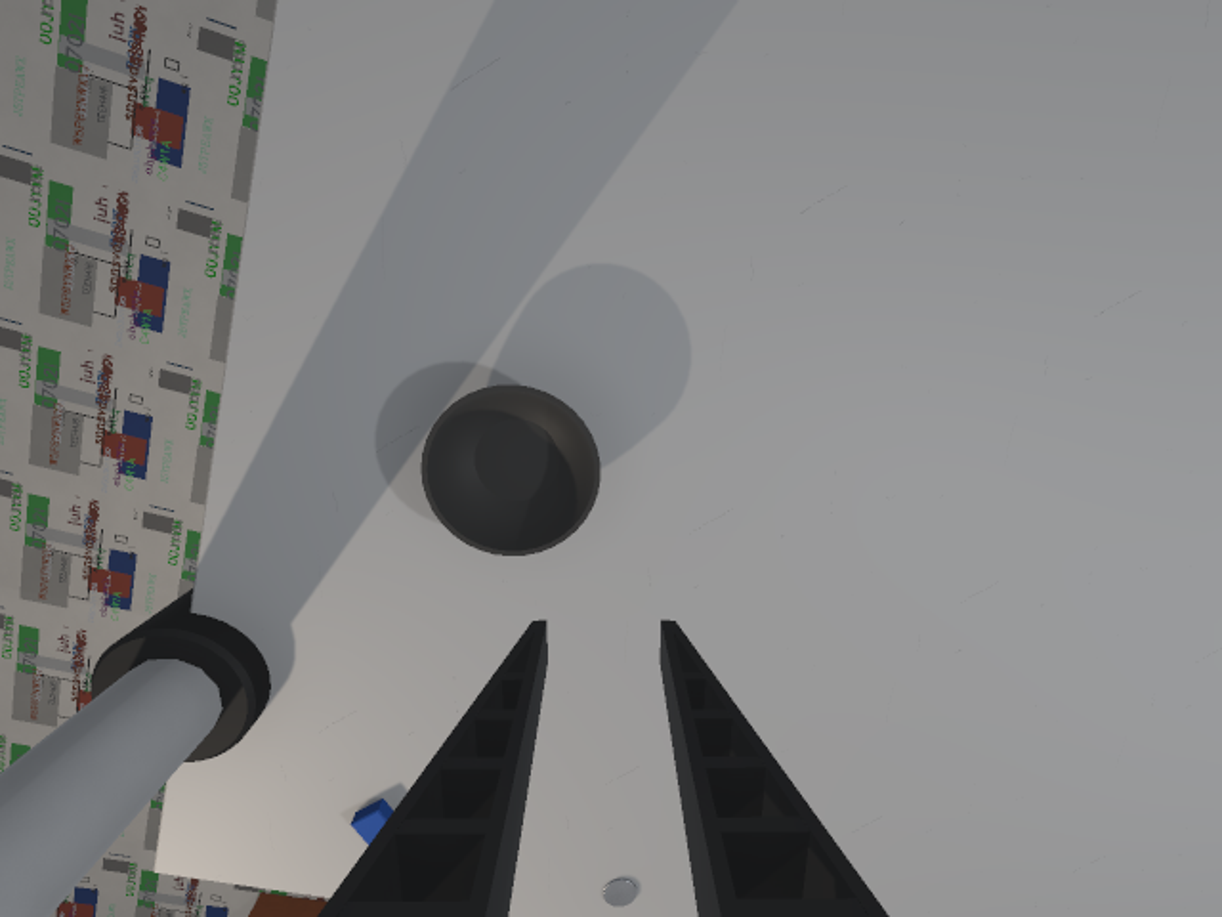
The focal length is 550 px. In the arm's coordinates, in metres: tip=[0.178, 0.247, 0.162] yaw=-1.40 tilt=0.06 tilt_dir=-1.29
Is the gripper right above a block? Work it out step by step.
Block: at (371, 820)
Where the gripper would land: (584, 461)
Gap right in the picture: about -0.140 m
Gap up in the picture: about -0.241 m
Picture right, in the arm's axes = (cos(yaw), sin(yaw)) = (cos(-1.40), sin(-1.40)) = (0.170, -0.985)
Picture up, in the arm's axes = (-sin(yaw), cos(yaw)) = (0.985, 0.170)
Move = gap right * picture right + gap up * picture up = -0.140 * (0.170, -0.985) + (-0.241) * (0.985, 0.170) = (-0.261, 0.097) m
Target = tip + move = (0.178, 0.247) + (-0.261, 0.097) = (-0.083, 0.344) m
Length of the move = sqrt((-0.261)^2 + 0.097^2) = 0.278 m
Lined up (within 0.02 m)? 0.278 >= 0.02, so no
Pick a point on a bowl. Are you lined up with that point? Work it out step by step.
Bowl: at (510, 470)
Where the gripper would land: (584, 461)
Gap right in the picture: about -0.042 m
Gap up in the picture: about -0.009 m
Picture right, in the arm's axes = (cos(yaw), sin(yaw)) = (cos(-1.40), sin(-1.40)) = (0.170, -0.985)
Picture up, in the arm's axes = (-sin(yaw), cos(yaw)) = (0.985, 0.170)
Move = gap right * picture right + gap up * picture up = -0.042 * (0.170, -0.985) + (-0.009) * (0.985, 0.170) = (-0.016, 0.040) m
Target = tip + move = (0.178, 0.247) + (-0.016, 0.040) = (0.162, 0.287) m
Length of the move = sqrt((-0.016)^2 + 0.040^2) = 0.043 m
Lined up (within 0.02 m)? 0.043 >= 0.02, so no
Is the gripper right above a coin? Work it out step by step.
Coin: at (619, 893)
Where the gripper would land: (584, 461)
Gap right in the picture: about 0.023 m
Gap up in the picture: about -0.327 m
Picture right, in the arm's axes = (cos(yaw), sin(yaw)) = (cos(-1.40), sin(-1.40)) = (0.170, -0.985)
Picture up, in the arm's axes = (-sin(yaw), cos(yaw)) = (0.985, 0.170)
Move = gap right * picture right + gap up * picture up = 0.023 * (0.170, -0.985) + (-0.327) * (0.985, 0.170) = (-0.318, -0.078) m
Target = tip + move = (0.178, 0.247) + (-0.318, -0.078) = (-0.140, 0.169) m
Length of the move = sqrt((-0.318)^2 + (-0.078)^2) = 0.327 m
Lined up (within 0.02 m)? 0.327 >= 0.02, so no
